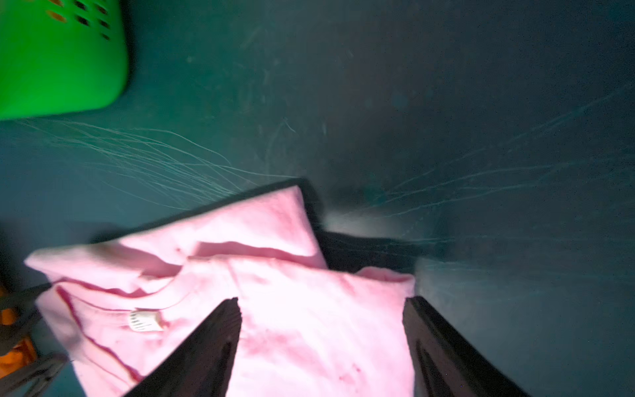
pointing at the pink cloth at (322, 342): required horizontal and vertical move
The move is 0.1 cm to the left and 4.2 cm down.
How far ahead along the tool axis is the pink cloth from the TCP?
1.8 cm or so.
